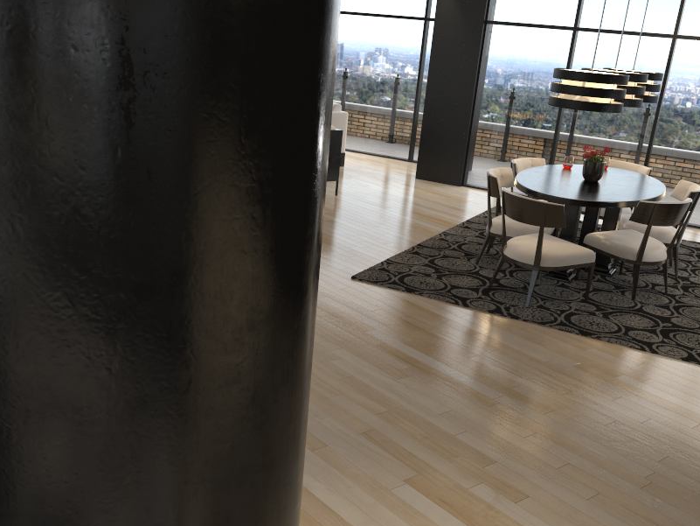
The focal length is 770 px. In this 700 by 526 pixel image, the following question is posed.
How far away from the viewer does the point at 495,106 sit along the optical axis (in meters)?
10.0

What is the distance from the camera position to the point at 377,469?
3413 millimetres

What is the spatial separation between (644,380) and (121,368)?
4209mm

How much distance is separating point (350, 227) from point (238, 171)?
6606 mm

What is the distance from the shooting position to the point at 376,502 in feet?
10.4

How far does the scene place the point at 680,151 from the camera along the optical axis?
9.07 m

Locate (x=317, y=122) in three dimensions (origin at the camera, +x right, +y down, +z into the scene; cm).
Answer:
(-5, -20, 114)

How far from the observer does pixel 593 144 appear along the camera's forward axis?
9513mm

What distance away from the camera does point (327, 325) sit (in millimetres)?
5071

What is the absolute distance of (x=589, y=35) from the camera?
9.30 m

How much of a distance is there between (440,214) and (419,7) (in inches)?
167

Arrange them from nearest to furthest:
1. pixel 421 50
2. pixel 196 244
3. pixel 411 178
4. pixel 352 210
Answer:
pixel 196 244
pixel 352 210
pixel 411 178
pixel 421 50

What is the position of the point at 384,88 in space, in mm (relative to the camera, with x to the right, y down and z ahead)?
(513, -2625, 11971)

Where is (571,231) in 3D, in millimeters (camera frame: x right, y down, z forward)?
(1814, -252, 6395)

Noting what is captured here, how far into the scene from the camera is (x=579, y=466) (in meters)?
3.61

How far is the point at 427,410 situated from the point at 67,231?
10.6 feet

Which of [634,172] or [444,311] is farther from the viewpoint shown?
[634,172]

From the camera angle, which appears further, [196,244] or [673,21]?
[673,21]

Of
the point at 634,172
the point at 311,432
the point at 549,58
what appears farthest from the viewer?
the point at 549,58

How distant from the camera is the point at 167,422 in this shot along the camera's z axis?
111 centimetres

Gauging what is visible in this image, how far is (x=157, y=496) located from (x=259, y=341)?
0.93 ft

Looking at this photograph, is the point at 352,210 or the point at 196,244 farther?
the point at 352,210

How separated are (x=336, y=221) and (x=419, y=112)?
4.49 metres
